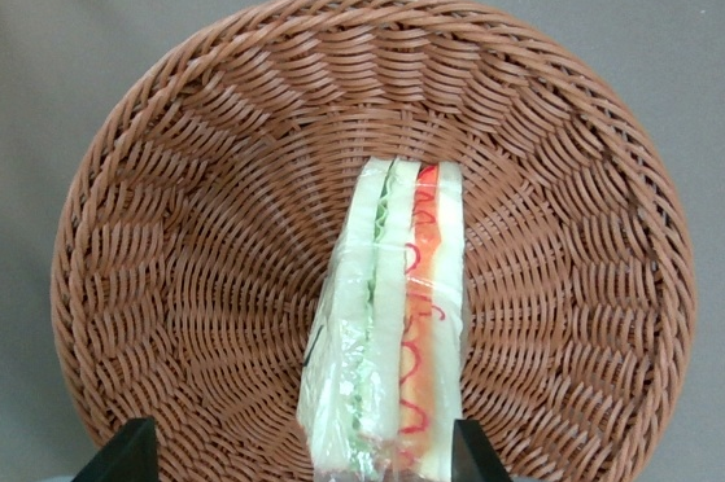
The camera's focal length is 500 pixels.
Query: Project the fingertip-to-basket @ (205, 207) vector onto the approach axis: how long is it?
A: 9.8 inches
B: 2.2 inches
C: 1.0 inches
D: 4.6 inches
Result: D: 4.6 inches
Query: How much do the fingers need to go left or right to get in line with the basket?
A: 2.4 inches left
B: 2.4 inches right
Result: A: 2.4 inches left
